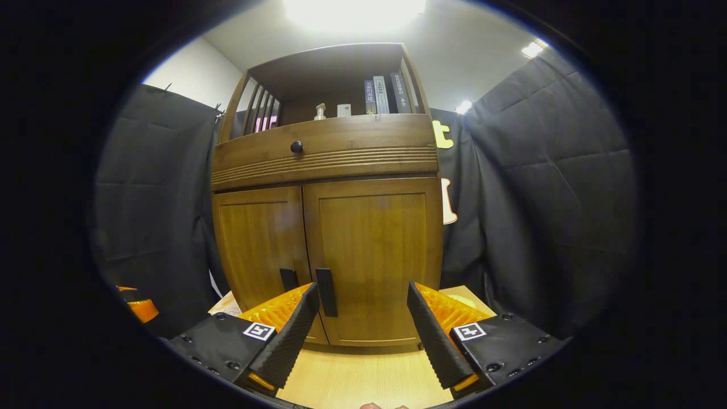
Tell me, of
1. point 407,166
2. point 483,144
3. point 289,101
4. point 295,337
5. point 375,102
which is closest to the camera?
point 295,337

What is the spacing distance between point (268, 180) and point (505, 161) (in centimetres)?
108.6

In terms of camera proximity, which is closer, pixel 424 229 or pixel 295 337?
pixel 295 337

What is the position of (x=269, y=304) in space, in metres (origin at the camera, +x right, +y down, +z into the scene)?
(-0.065, 0.074, 0.096)

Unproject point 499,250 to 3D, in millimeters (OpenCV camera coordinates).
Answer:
(773, 272, 815)

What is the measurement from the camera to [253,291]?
0.369 meters

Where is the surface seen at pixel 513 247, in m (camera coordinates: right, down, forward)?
(0.791, 0.232, 0.716)

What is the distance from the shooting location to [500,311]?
0.674 m

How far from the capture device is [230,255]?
0.366m

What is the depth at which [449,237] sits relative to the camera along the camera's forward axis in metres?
1.057

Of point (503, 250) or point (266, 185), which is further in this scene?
point (503, 250)

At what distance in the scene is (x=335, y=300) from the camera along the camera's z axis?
353 millimetres

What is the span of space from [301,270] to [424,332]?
1.087ft

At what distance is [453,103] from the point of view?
1.151 m

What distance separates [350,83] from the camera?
2.097 ft

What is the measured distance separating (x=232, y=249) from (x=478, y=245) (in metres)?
1.280

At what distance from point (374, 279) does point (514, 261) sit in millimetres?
860

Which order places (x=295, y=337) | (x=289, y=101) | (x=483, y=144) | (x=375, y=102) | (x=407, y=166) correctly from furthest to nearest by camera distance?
1. (x=483, y=144)
2. (x=289, y=101)
3. (x=375, y=102)
4. (x=407, y=166)
5. (x=295, y=337)

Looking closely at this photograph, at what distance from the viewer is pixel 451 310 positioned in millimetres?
89

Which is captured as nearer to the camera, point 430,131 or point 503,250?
point 430,131

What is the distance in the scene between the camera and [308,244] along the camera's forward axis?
355 mm

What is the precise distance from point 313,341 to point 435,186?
57.8 cm

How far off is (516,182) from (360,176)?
869 millimetres
